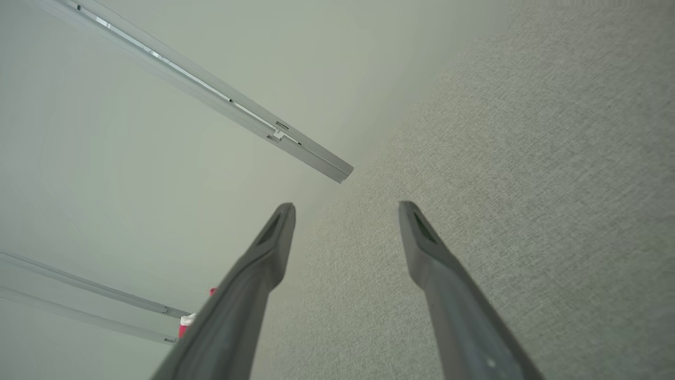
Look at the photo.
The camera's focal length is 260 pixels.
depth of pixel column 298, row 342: 32 cm
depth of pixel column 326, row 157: 77 cm
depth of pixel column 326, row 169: 79 cm
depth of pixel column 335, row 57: 62 cm
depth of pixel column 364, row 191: 37 cm
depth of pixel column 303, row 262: 42 cm
